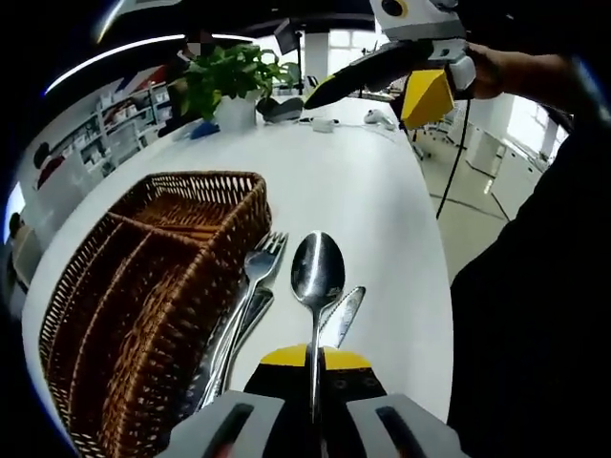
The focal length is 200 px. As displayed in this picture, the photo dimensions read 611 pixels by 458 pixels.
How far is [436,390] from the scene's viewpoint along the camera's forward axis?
0.100m

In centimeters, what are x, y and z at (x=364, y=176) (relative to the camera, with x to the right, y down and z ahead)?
(7.2, -10.9, 29.1)

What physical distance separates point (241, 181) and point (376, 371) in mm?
216

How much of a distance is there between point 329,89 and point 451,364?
0.284 metres

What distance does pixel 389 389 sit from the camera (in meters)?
0.106

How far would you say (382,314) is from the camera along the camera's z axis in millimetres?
146

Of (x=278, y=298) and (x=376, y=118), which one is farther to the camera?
(x=376, y=118)

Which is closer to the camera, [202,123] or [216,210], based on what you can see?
[216,210]

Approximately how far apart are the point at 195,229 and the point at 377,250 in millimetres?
196

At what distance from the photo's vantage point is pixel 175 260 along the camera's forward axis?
16.0 cm

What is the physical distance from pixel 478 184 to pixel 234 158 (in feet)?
9.337

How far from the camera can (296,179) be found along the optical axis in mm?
280

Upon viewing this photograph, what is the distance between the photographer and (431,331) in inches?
5.22

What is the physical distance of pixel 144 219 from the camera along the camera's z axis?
8.71 inches

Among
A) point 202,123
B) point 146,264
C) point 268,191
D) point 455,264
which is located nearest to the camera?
point 146,264

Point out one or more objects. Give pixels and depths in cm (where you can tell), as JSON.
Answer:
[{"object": "brown wicker tray", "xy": [135, 305]}, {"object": "shiny metal spoon", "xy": [316, 277], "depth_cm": 14.3}]

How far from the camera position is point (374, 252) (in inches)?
7.41

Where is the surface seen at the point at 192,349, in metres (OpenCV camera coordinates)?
(-0.089, 0.072, 0.110)
